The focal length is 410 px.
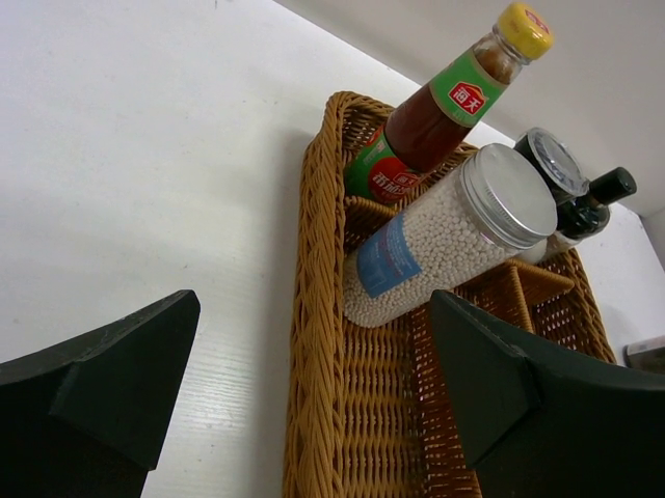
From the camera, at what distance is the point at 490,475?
0.313 ft

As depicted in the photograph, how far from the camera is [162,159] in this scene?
0.30 m

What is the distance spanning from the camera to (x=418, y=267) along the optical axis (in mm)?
237

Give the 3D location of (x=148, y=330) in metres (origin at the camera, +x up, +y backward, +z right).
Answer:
(-0.021, -0.109, -0.048)

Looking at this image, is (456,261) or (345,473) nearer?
(456,261)

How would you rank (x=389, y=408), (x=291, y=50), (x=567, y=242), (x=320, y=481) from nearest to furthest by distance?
(x=320, y=481) → (x=389, y=408) → (x=567, y=242) → (x=291, y=50)

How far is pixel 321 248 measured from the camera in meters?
0.26

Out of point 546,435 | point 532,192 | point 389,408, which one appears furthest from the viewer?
point 389,408

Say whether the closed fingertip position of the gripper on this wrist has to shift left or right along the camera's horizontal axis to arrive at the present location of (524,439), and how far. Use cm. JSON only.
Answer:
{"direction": "right", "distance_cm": 4.4}

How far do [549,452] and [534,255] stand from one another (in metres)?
0.35

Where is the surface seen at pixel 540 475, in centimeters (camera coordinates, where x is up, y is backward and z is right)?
(-4.1, -7.4, 4.0)

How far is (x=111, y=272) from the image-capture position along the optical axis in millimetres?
245

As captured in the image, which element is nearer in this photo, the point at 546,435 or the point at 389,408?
the point at 546,435

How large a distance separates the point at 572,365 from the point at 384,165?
0.24m

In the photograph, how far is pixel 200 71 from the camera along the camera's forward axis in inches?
14.22

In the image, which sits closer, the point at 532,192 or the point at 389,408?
the point at 532,192

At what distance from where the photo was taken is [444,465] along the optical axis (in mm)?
261

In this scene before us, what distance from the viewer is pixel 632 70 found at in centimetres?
54.8

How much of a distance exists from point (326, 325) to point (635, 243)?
0.70 metres

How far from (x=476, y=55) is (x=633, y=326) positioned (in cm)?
49.0

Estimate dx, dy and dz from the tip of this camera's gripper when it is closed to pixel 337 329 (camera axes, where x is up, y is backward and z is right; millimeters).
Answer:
(-26, -84, 12)

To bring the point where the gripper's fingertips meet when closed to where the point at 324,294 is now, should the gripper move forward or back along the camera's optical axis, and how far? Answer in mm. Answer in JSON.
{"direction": "forward", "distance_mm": 89}

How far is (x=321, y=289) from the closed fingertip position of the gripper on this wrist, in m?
0.09

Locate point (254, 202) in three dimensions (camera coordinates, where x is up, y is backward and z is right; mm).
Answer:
(41, -322, -56)

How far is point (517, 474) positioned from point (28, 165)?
11.72 inches

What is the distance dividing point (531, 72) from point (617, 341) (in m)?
0.38

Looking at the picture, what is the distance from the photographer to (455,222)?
21.1 centimetres
